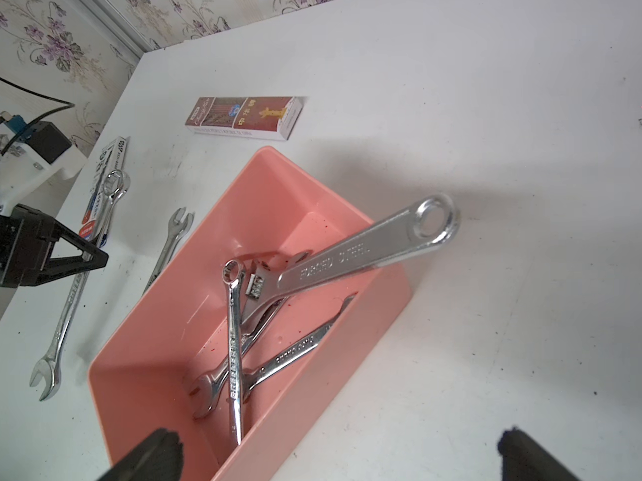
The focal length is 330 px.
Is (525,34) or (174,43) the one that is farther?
(174,43)

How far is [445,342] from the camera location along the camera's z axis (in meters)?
0.235

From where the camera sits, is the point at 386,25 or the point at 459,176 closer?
the point at 459,176

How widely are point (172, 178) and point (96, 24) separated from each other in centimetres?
45.7

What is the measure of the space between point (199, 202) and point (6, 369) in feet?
1.263

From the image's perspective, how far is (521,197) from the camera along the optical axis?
0.825 feet

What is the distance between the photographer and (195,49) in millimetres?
625

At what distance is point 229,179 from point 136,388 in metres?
0.238

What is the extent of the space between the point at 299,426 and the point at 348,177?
213 millimetres

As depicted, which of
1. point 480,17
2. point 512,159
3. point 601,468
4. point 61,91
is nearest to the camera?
point 601,468

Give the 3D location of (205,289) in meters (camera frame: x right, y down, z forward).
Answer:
(-0.107, 0.044, 0.313)

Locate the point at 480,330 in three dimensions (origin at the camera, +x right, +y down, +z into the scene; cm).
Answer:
(11.1, 5.9, 22.8)

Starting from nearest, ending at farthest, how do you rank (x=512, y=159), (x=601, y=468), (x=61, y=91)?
(x=601, y=468)
(x=512, y=159)
(x=61, y=91)

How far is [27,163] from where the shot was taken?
0.319 m

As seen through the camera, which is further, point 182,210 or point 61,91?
point 61,91

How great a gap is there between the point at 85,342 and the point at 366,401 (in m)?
0.384

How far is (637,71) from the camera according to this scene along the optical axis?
0.251 m

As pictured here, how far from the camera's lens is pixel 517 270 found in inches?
9.15

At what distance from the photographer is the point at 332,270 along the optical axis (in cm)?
21.1

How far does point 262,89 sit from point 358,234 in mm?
347

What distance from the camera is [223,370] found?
0.311 meters

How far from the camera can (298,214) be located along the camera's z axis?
1.084 ft

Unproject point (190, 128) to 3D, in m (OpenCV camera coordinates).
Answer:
(-0.191, -0.153, 0.505)
